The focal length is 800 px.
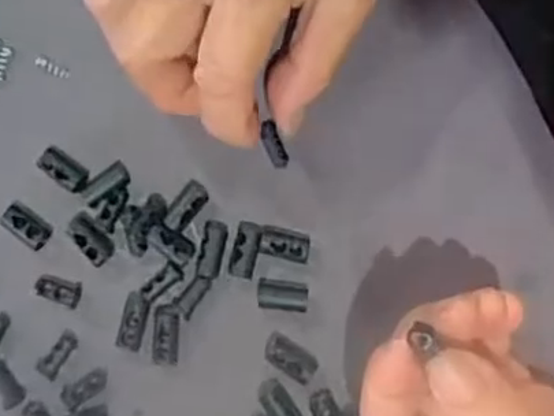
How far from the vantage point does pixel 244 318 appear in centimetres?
29.9

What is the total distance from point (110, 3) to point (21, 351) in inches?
5.17

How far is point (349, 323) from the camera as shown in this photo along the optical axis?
11.84 inches

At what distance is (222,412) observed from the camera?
29.5cm

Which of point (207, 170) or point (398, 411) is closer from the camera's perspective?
point (398, 411)

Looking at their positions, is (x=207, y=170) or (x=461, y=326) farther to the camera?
(x=207, y=170)

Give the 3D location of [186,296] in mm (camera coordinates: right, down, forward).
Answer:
(-34, 33, 298)

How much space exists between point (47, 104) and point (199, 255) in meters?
0.084

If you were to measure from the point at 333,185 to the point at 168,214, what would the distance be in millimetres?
63

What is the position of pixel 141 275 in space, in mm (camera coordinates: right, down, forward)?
(-51, 25, 302)

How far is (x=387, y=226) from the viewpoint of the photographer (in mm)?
303

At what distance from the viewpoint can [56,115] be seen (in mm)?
307

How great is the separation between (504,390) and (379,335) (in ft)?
0.217

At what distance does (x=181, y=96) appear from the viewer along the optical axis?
0.281 metres

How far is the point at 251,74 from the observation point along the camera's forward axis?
0.845 feet

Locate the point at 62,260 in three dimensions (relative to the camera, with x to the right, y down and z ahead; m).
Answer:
(-0.081, 0.020, 0.303)

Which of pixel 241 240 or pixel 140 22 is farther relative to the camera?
pixel 241 240

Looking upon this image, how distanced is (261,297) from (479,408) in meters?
0.089

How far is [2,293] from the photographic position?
0.300 metres

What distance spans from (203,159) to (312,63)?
0.194 feet

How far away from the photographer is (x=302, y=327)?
0.300m
